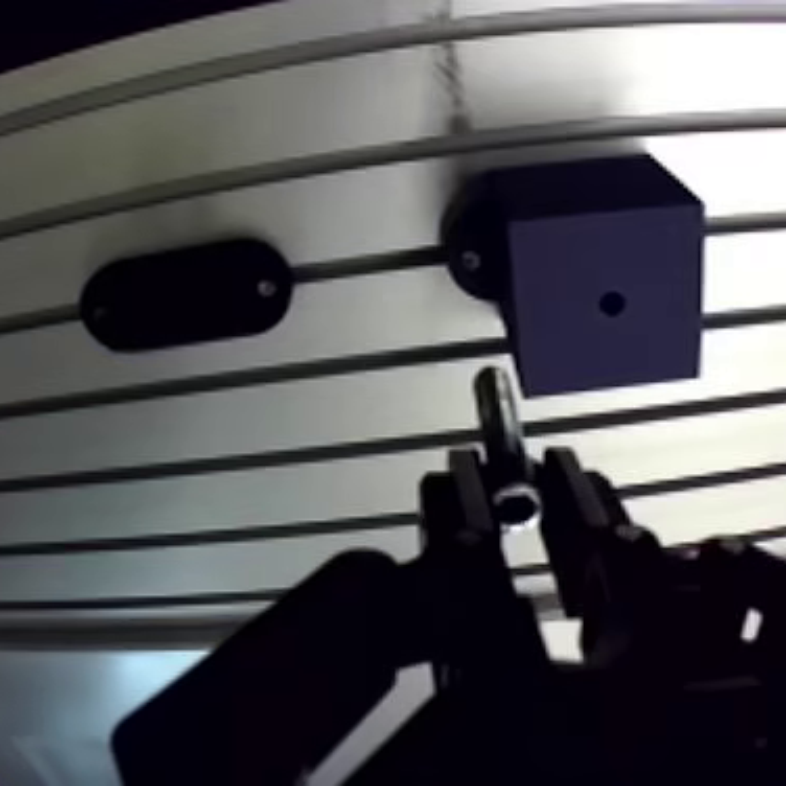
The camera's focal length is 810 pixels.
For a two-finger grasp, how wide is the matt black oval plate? The physical width of the matt black oval plate comes out to 42 millimeters.
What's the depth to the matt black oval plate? The estimated depth of the matt black oval plate from the camera is 353 millimeters.
